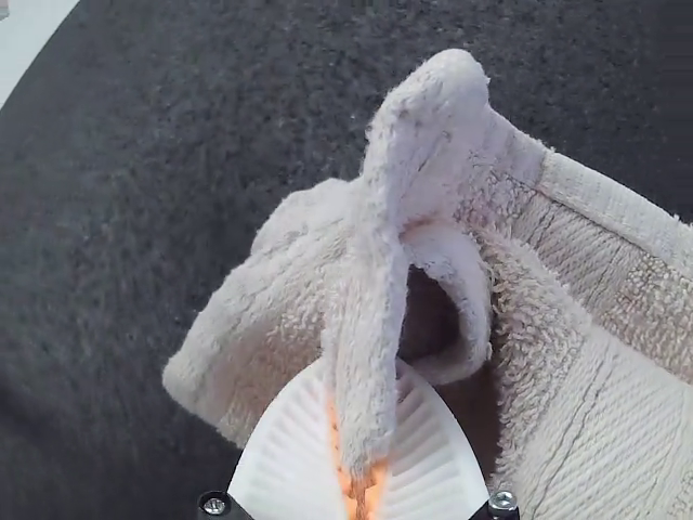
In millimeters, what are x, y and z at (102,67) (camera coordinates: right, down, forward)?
(-131, -107, 267)

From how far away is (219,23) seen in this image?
9.30 inches

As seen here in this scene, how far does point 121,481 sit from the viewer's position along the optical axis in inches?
7.76

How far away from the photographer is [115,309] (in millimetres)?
218

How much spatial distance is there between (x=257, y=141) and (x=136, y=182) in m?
0.06

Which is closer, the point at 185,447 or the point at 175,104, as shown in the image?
the point at 185,447

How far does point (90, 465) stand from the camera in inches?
8.10

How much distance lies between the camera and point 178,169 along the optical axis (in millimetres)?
222

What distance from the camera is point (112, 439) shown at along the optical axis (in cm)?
20.4

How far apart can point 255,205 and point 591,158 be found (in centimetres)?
11.1

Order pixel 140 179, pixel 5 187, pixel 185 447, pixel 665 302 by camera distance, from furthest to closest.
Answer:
pixel 5 187 > pixel 140 179 > pixel 185 447 > pixel 665 302

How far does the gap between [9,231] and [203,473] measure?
0.18m

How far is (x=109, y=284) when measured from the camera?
0.730ft

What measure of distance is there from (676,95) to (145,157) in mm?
203

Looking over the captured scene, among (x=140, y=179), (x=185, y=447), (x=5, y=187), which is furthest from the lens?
(x=5, y=187)

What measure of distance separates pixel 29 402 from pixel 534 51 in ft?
0.83

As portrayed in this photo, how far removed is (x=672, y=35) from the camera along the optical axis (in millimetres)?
152

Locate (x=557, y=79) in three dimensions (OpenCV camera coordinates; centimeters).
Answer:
(6.2, -6.0, 16.6)

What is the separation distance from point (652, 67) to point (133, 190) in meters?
0.20

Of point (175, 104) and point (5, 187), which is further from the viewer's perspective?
point (5, 187)

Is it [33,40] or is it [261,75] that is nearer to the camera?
[261,75]

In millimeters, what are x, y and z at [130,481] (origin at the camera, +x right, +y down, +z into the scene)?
(-83, 78, 195)

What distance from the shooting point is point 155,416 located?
0.20 m
